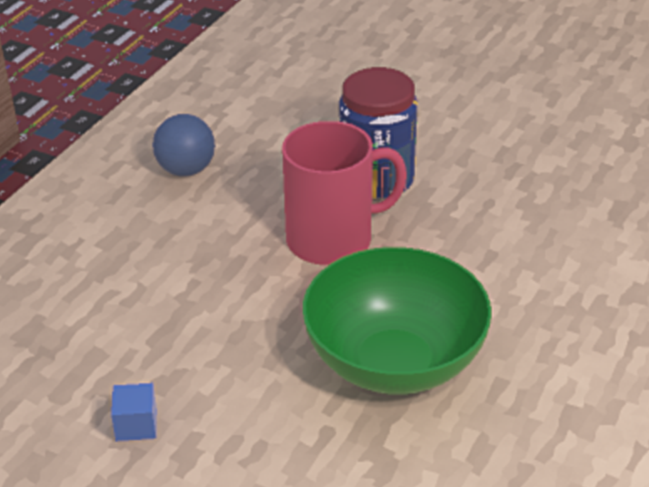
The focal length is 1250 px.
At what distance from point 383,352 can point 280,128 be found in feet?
1.233

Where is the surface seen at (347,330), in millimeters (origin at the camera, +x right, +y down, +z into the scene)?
(20, 79, 1131)

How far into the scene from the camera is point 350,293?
3.747ft

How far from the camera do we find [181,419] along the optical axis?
106.3cm

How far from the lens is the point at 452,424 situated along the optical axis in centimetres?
105.7

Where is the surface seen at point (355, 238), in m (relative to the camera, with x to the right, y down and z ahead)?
(0.030, -0.005, 1.207)

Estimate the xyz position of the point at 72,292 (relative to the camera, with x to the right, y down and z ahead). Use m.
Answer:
(-0.242, 0.047, 1.191)

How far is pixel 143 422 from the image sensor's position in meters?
1.031

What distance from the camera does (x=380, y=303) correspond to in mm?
1151

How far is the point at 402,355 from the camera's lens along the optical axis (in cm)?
111.4

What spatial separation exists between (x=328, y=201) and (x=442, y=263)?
4.82 inches

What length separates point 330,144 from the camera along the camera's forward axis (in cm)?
122.5

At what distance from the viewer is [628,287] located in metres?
1.187

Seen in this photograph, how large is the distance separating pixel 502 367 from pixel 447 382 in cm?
5.3

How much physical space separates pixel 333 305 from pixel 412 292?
7.5 cm

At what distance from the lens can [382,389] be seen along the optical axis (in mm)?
1038
